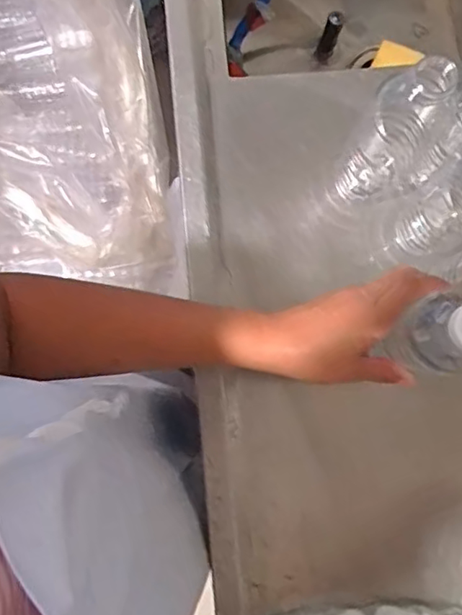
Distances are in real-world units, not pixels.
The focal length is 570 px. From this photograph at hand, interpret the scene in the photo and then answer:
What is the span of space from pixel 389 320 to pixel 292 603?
0.915ft

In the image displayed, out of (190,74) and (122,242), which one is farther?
(122,242)

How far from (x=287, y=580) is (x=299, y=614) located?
2.9cm

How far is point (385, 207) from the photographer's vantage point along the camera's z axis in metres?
0.551

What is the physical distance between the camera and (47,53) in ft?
2.692

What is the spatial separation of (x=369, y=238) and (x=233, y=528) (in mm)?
299

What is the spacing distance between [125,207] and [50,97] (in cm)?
33.1

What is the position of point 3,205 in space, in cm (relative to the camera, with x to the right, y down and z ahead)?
(-27.7, -12.7, 68.4)

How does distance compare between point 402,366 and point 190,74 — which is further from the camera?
point 190,74

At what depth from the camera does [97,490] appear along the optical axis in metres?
0.314

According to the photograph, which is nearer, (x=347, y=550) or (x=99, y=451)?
(x=99, y=451)

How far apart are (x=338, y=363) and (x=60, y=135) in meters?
0.621

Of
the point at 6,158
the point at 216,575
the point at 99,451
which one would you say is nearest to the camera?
the point at 99,451

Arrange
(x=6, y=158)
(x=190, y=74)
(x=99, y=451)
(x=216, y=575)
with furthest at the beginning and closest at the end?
(x=6, y=158) → (x=190, y=74) → (x=216, y=575) → (x=99, y=451)

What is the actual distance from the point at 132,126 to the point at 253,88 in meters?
0.172

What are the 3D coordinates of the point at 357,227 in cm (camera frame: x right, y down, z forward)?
(12.5, -8.1, 55.8)

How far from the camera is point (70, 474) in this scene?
0.955 ft

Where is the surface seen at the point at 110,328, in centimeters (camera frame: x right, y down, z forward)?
(-8.7, 1.4, 41.4)

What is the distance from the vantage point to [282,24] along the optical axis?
3.402 feet

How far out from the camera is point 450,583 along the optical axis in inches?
20.99

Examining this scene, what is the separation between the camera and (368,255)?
575 mm

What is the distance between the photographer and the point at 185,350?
42.9cm

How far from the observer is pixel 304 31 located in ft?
3.460
